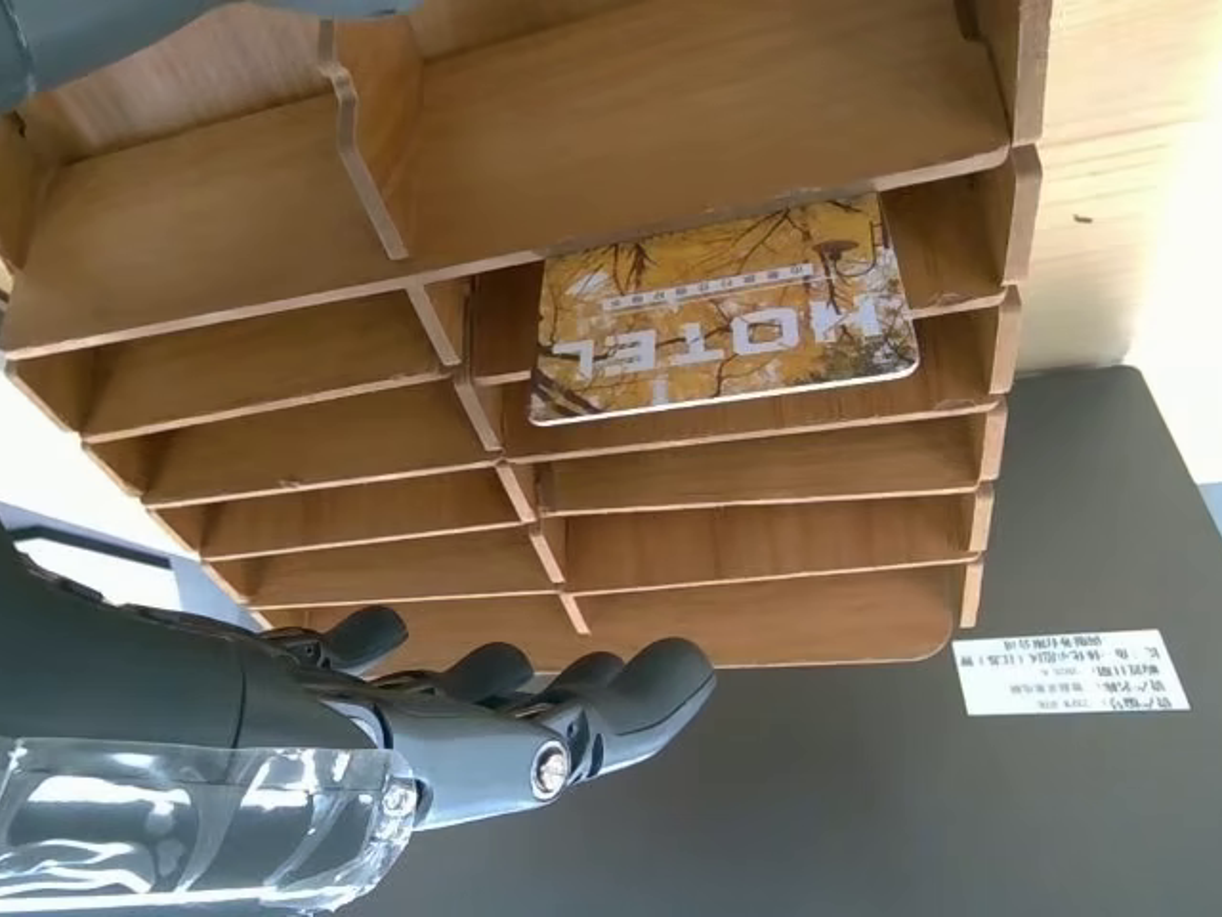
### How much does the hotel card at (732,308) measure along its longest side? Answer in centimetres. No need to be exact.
5cm

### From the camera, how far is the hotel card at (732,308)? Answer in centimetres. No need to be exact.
12cm

